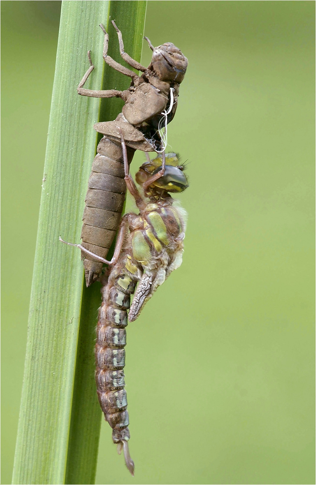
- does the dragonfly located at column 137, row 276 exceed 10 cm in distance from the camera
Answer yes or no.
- no
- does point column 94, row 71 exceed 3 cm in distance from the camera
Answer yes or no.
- yes
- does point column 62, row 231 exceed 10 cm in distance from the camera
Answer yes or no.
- no
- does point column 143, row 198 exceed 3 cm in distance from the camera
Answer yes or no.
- yes
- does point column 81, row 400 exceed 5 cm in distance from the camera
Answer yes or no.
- yes
